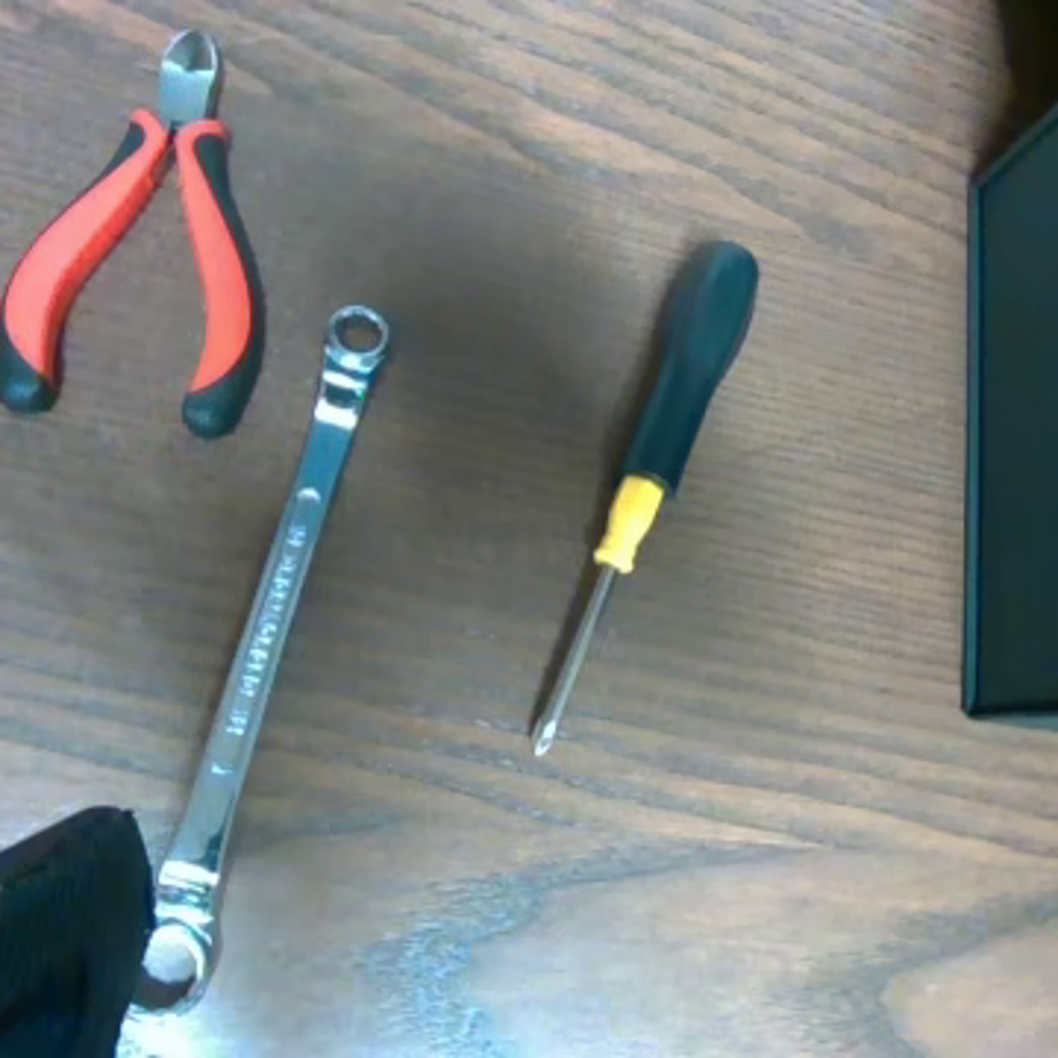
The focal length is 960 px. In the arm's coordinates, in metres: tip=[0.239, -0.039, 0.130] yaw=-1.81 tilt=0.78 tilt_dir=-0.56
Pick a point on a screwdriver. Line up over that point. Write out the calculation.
Screwdriver: pixel (712, 292)
Spot straight below the gripper: (432, 824)
Offset right in the picture ≈ 0.065 m
Offset up in the picture ≈ 0.140 m
Picture right, in the arm's axes = (cos(yaw), sin(yaw)) = (cos(-1.81), sin(-1.81)) = (-0.237, -0.972)
Picture up, in the arm's axes = (-sin(yaw), cos(yaw)) = (0.972, -0.237)
Move = offset right × picture right + offset up × picture up = 0.065 × (-0.237, -0.972) + 0.140 × (0.972, -0.237) = (0.121, -0.096) m
Goal = tip + move = (0.239, -0.039) + (0.121, -0.096) = (0.360, -0.135) m
Distance to move = √(0.121² + (-0.096)²) = 0.154 m
Lined up before the move (within 0.02 m)? 0.154 ≥ 0.02, so no
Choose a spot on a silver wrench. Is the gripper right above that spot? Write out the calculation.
Silver wrench: pixel (183, 944)
Spot straight below the gripper: (432, 824)
Offset right in the picture ≈ -0.052 m
Offset up in the picture ≈ -0.025 m
Picture right, in the arm's axes = (cos(yaw), sin(yaw)) = (cos(-1.81), sin(-1.81)) = (-0.237, -0.972)
Picture up, in the arm's axes = (-sin(yaw), cos(yaw)) = (0.972, -0.237)
Move = offset right × picture right + offset up × picture up = -0.052 × (-0.237, -0.972) + (-0.025) × (0.972, -0.237) = (-0.012, 0.056) m
Goal = tip + move = (0.239, -0.039) + (-0.012, 0.056) = (0.227, 0.017) m
Distance to move = √((-0.012)² + 0.056²) = 0.057 m
Lined up (within 0.02 m)? 0.057 ≥ 0.02, so no
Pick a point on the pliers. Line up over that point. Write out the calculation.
Pliers: pixel (77, 239)
Spot straight below the gripper: (432, 824)
Offset right in the picture ≈ -0.093 m
Offset up in the picture ≈ 0.133 m
Picture right, in the arm's axes = (cos(yaw), sin(yaw)) = (cos(-1.81), sin(-1.81)) = (-0.237, -0.972)
Picture up, in the arm's axes = (-sin(yaw), cos(yaw)) = (0.972, -0.237)
Move = offset right × picture right + offset up × picture up = -0.093 × (-0.237, -0.972) + 0.133 × (0.972, -0.237) = (0.151, 0.059) m
Goal = tip + move = (0.239, -0.039) + (0.151, 0.059) = (0.390, 0.020) m
Distance to move = √(0.151² + 0.059²) = 0.162 m
Lined up before the move (within 0.02 m)? 0.162 ≥ 0.02, so no
